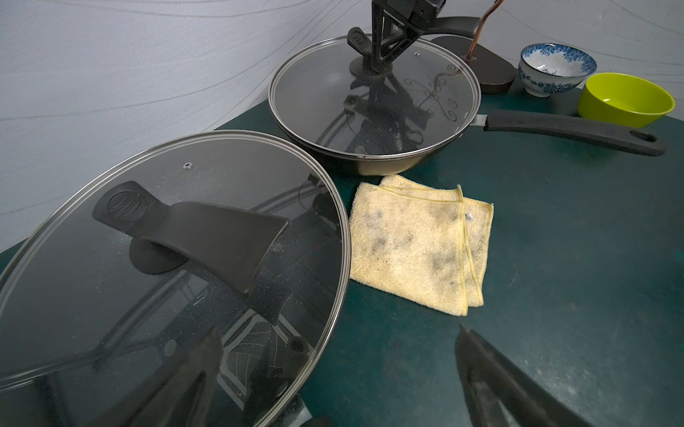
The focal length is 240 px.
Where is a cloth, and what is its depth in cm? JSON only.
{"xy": [419, 227], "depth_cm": 30.8}
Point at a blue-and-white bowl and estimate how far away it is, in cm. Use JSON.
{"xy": [554, 66], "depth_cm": 44.9}
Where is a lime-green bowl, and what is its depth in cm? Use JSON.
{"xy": [621, 98], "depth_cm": 39.7}
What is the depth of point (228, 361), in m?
0.20
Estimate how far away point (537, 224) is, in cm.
31.1
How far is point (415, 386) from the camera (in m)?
0.22
